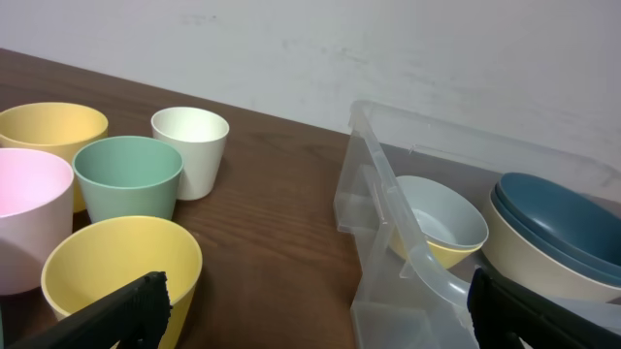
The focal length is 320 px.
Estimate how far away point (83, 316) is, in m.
0.066
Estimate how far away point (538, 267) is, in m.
0.313
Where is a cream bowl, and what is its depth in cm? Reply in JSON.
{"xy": [529, 256], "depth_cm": 31.5}
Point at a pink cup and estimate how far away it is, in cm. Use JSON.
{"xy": [29, 213], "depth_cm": 18.6}
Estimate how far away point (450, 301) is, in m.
0.153
